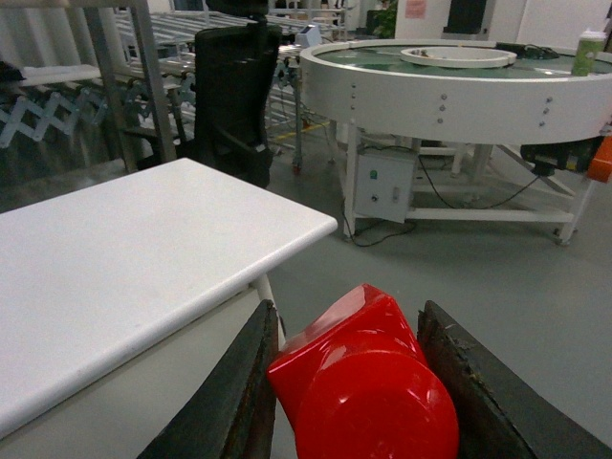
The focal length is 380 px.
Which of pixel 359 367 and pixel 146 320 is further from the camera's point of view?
pixel 146 320

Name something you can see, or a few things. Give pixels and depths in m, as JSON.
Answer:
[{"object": "large round white platform", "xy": [450, 91], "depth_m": 1.443}, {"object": "red block", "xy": [368, 383], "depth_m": 0.065}]

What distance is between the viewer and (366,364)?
0.069 meters

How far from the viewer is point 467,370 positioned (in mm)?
73

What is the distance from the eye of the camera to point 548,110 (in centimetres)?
145.2

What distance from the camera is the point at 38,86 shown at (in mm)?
1608

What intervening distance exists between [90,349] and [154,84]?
3.197 ft

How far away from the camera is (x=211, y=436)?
61 mm

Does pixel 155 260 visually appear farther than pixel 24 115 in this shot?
No

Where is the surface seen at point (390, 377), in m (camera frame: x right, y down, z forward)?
(0.014, 0.024, 0.066)

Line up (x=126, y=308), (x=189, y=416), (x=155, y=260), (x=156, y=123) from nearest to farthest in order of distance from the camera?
(x=189, y=416)
(x=126, y=308)
(x=155, y=260)
(x=156, y=123)

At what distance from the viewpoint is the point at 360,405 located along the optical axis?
6.5cm

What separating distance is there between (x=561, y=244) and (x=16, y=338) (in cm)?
227.7

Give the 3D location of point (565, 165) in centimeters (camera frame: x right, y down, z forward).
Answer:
(115.8, -33.6, 173.3)

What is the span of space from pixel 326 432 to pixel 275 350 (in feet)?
0.090

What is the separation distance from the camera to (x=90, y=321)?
0.470 metres

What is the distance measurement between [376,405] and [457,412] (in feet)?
0.079

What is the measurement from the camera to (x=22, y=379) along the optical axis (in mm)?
401
